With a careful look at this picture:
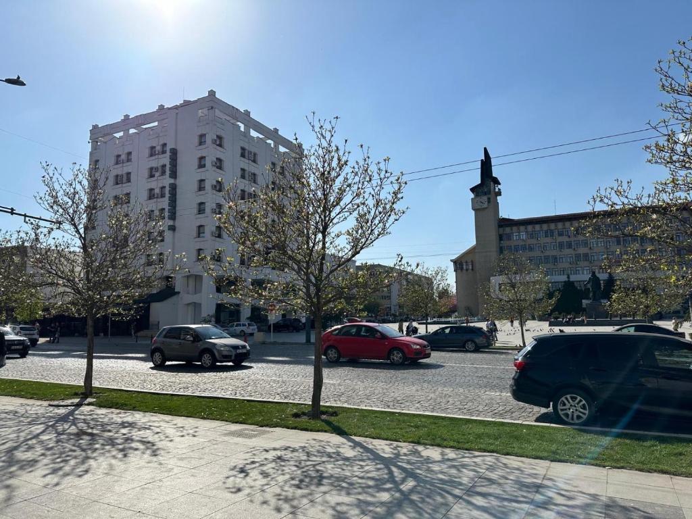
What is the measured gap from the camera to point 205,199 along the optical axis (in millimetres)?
51062

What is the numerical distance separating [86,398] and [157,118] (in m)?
51.1

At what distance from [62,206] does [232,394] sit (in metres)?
5.98

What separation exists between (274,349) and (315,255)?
841 inches

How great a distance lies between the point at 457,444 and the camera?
669 cm

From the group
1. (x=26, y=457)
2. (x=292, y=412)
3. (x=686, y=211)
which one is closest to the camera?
(x=26, y=457)

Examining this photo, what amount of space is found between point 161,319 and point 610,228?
49.1m

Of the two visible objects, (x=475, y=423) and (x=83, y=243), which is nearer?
(x=475, y=423)

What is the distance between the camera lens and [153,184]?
54.3 m

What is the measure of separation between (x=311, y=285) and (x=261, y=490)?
13.8 feet

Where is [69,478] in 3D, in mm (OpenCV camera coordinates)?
(-3058, 2422, 5465)

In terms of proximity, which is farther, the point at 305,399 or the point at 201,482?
the point at 305,399

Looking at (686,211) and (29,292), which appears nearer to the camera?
(686,211)

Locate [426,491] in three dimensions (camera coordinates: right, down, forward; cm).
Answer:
(80, 232, 493)

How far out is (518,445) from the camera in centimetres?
657

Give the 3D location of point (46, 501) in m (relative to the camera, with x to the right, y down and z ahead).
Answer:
(-2.87, 2.32, 4.74)

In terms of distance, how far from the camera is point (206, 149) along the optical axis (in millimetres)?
51656

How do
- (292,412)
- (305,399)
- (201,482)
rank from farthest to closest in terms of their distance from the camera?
(305,399) > (292,412) > (201,482)

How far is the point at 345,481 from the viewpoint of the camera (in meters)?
5.30

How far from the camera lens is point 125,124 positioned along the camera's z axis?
58.2 metres

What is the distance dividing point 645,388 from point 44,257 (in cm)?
1198

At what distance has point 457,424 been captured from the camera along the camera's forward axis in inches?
309

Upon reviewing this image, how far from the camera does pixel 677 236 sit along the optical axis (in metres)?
7.59
